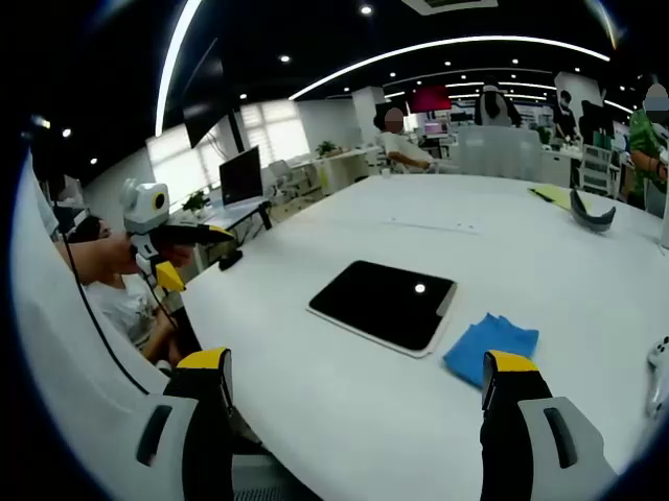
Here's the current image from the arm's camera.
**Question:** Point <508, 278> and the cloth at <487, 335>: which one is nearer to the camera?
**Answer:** the cloth at <487, 335>

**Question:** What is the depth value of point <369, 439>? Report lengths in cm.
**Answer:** roughly 17.5 centimeters

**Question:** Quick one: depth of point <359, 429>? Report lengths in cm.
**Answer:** roughly 18.9 centimeters

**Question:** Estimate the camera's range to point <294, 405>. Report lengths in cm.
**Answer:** roughly 23.0 centimeters

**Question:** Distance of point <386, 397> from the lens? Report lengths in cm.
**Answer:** roughly 21.9 centimeters

